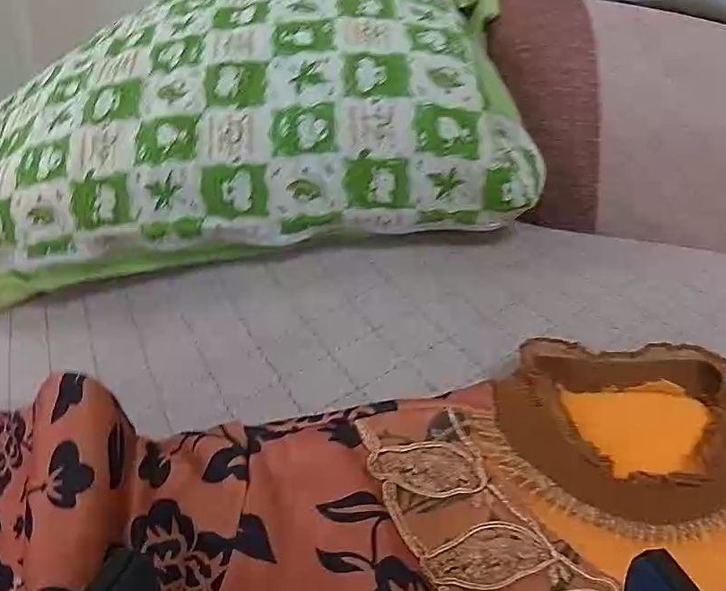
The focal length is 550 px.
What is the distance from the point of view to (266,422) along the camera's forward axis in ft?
1.02

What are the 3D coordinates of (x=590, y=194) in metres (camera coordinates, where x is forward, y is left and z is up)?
(0.514, -0.224, 0.108)

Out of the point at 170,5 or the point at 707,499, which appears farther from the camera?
the point at 170,5

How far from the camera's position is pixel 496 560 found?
0.656 ft

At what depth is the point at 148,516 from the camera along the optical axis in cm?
23.2

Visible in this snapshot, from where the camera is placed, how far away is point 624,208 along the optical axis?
1.662 ft

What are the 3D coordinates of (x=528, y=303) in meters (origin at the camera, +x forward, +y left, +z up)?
(0.410, -0.126, -0.004)

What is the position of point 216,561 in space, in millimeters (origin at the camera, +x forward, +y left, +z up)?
(210, 65, -112)

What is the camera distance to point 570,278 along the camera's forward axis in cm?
44.3

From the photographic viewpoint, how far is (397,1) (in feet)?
1.48

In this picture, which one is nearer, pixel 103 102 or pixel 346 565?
pixel 346 565

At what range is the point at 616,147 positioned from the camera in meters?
0.49

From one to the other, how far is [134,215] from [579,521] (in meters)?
0.36

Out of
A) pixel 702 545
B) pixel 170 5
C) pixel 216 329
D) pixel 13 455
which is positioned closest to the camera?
pixel 702 545

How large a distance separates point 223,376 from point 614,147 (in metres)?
0.42

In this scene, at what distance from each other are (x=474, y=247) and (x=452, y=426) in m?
0.25

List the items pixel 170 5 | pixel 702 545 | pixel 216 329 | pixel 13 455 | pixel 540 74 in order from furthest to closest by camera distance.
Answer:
pixel 540 74
pixel 170 5
pixel 216 329
pixel 13 455
pixel 702 545

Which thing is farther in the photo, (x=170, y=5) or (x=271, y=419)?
(x=170, y=5)

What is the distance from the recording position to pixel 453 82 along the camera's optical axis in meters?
0.41

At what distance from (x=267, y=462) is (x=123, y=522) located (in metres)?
0.08

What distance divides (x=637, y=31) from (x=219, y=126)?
0.45 metres

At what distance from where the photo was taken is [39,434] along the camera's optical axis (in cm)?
22.9

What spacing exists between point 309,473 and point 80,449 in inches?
4.35
